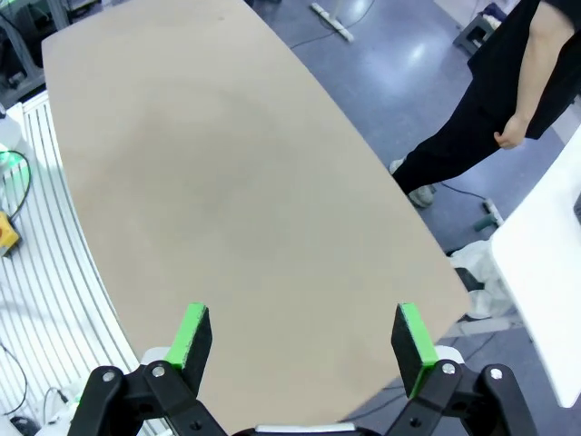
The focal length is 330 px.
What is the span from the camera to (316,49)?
203.2cm

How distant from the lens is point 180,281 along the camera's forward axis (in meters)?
0.530

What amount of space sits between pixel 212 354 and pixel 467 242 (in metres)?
1.679

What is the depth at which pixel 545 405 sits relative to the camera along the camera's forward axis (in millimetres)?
1453

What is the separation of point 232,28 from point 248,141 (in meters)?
0.374

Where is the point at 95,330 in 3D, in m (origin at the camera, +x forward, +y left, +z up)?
(0.591, 0.417, -0.223)

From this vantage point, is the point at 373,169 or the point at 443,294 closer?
the point at 443,294

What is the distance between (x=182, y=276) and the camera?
0.533 meters

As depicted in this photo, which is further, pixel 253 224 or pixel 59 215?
pixel 59 215

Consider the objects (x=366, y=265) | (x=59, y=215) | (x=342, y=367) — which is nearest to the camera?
(x=342, y=367)

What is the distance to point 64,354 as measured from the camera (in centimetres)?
55.6

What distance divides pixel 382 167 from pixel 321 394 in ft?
1.541

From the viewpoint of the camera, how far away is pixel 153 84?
0.652 metres

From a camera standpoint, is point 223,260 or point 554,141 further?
point 554,141

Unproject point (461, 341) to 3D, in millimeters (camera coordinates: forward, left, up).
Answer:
(1504, -895, -609)

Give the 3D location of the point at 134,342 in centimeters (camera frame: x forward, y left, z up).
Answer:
(48.1, 26.0, -19.5)

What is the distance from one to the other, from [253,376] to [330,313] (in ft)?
0.561

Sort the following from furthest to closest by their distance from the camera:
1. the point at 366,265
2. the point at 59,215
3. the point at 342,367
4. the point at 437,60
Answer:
the point at 437,60 → the point at 59,215 → the point at 366,265 → the point at 342,367

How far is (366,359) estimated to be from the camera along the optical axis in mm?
542

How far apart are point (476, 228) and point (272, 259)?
1.631 metres

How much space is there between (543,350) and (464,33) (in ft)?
9.240

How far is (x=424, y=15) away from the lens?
8.316ft

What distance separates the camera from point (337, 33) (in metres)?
2.149
